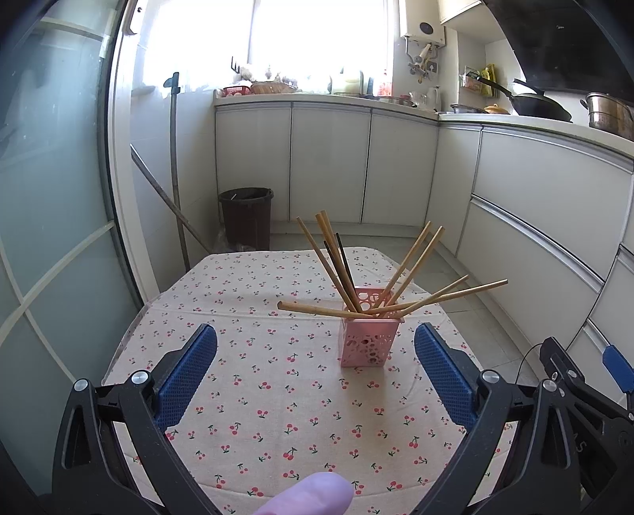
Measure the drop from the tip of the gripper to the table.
20.9 cm.
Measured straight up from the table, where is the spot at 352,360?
1.5 cm.
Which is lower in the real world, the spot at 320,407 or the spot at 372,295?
The spot at 320,407.
